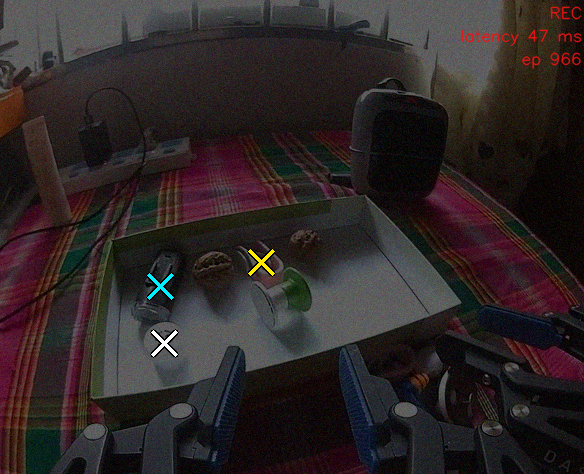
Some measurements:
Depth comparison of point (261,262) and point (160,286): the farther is point (261,262).
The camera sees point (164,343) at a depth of 16.2 centimeters.
